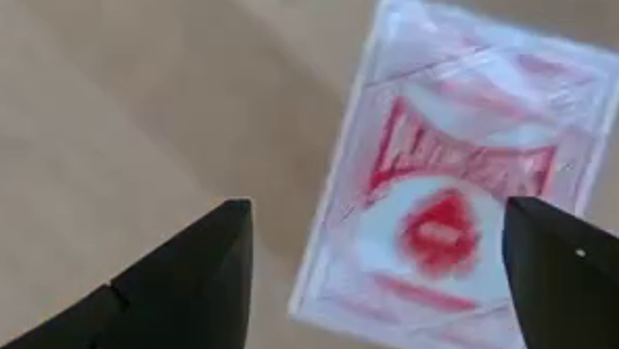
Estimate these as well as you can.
Input: What distance separates the surface at (496, 82) from the surface at (231, 149)? A rough figure will do.
Output: Around 0.08 m.
Input: For this photo, is the surface at (582, 191) or the surface at (231, 149) closer to the camera?
Output: The surface at (582, 191).
Input: distance camera the surface at (496, 82)
A rough figure will do.
Output: Around 0.17 m.
Input: How far is the surface at (344, 19) from the surface at (390, 143)? A rough figure will do.
Output: Around 0.04 m.
Input: Tell me the distance from the viewpoint to the surface at (344, 19). A rough figure will do.
Output: Around 0.19 m.
Input: So how far away from us is the surface at (523, 147) in this picture? A rough figure will do.
Output: Around 0.17 m.
